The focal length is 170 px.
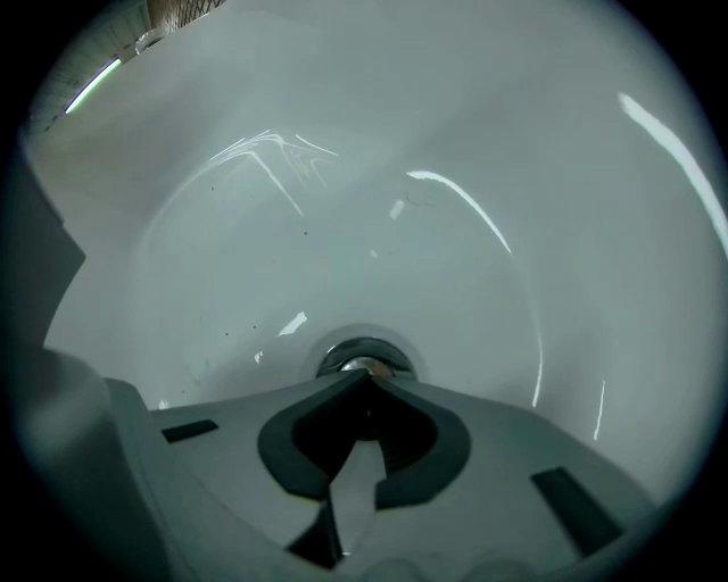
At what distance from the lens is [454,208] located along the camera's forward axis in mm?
116

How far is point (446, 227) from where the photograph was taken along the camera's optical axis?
0.12m

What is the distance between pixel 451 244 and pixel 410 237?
31 millimetres

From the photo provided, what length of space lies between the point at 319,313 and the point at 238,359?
0.09m

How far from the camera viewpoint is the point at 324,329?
0.426 ft

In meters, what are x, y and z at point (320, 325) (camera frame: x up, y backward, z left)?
(-0.032, -0.130, 0.037)

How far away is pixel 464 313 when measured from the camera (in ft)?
0.35

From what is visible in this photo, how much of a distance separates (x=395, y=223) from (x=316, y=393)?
12.7cm

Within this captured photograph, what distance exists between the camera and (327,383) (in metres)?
0.09

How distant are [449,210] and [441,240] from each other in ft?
0.08

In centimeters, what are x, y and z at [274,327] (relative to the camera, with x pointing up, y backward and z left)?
(-3.6, -13.2, 7.8)

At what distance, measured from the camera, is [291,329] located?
0.431 ft

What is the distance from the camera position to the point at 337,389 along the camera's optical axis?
7.9cm

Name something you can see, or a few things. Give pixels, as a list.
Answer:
- white bathtub [342,206]
- drain stopper [362,363]

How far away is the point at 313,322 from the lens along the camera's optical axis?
13.1cm
